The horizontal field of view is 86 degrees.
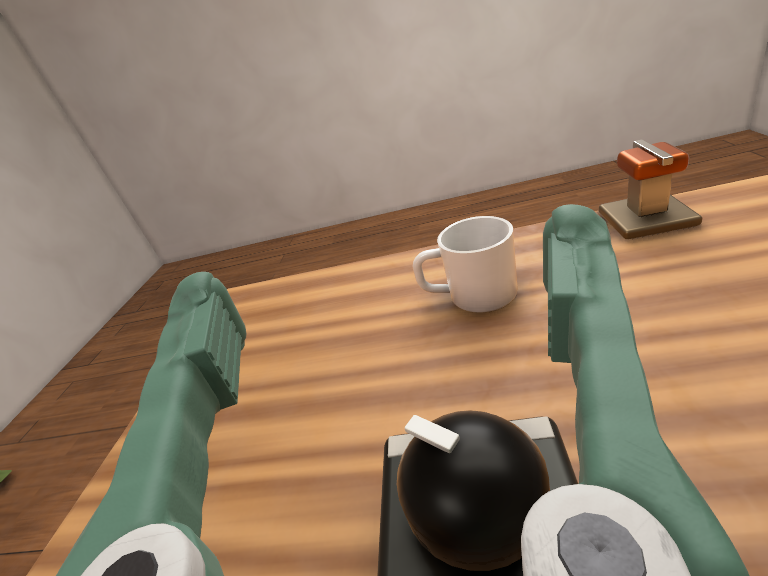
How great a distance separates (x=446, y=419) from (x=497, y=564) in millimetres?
67

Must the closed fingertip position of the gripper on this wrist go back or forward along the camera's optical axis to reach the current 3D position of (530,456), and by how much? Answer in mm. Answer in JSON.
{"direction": "forward", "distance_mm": 62}

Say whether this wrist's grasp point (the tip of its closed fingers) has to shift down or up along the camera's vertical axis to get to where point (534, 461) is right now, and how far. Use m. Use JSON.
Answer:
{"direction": "down", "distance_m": 0.087}

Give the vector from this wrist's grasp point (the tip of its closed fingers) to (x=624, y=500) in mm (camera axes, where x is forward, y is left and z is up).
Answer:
(-82, -32, -31)

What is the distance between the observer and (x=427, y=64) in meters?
2.552

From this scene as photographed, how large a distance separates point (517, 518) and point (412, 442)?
0.063m

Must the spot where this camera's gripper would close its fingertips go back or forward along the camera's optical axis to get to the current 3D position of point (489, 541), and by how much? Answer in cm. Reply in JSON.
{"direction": "forward", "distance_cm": 4.1}

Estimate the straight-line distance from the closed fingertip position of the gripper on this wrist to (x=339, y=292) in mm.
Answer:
469

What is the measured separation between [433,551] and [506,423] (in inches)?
2.78

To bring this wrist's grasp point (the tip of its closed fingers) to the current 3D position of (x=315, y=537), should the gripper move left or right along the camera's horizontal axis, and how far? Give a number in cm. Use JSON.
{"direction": "left", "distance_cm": 5.1}

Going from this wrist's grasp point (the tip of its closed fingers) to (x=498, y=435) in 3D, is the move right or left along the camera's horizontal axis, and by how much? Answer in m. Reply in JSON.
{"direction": "right", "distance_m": 0.057}

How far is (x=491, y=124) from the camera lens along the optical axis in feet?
8.957

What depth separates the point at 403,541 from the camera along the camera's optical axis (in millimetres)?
212

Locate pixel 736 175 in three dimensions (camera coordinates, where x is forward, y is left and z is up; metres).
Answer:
(2.254, -1.935, 0.618)

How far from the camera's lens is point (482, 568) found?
185mm

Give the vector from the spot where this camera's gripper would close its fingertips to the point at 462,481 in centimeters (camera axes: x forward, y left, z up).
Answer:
(5.2, -3.7, -9.2)

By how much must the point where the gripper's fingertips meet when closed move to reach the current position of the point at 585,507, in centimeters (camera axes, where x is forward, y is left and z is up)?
(-8.2, -2.7, -3.2)

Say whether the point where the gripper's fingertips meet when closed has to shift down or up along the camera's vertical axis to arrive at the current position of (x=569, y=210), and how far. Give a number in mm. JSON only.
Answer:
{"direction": "up", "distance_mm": 18}

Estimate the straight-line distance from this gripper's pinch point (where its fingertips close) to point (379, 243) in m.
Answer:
2.600

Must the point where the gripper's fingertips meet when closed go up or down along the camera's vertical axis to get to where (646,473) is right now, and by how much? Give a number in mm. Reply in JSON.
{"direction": "down", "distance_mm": 30}
